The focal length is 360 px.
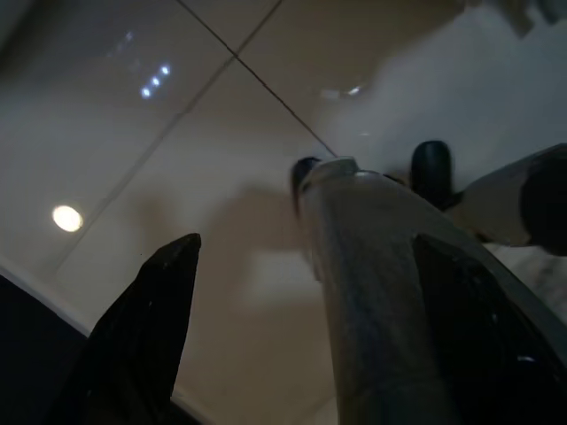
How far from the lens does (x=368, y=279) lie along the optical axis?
0.119 metres

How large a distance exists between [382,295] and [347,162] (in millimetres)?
243

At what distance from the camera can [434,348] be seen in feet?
0.300

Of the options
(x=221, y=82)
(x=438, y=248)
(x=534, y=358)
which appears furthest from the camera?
(x=221, y=82)

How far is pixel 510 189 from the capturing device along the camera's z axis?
340 millimetres

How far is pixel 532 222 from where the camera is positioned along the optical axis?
314 mm

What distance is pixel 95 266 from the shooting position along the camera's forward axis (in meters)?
0.598

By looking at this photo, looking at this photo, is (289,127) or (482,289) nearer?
(482,289)

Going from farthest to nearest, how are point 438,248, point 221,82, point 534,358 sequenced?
point 221,82 → point 438,248 → point 534,358

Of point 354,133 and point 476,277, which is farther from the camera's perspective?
point 354,133

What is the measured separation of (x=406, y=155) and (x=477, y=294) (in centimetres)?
53.9

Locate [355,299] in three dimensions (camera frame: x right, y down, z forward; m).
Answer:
(0.023, 0.028, 0.116)

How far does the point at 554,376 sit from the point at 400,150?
54.9 cm

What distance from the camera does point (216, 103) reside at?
1.798 feet

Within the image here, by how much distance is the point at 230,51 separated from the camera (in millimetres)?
532

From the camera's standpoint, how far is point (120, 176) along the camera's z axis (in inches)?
22.43

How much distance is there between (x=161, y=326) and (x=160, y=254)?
0.064ft

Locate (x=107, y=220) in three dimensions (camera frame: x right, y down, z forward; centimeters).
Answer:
(-29.1, 1.1, 58.2)

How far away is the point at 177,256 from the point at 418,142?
55.6 centimetres

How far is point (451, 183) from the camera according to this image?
23.25 inches

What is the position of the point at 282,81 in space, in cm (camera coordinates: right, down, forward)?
(-0.2, -20.4, 55.0)

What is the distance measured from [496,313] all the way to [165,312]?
0.233ft
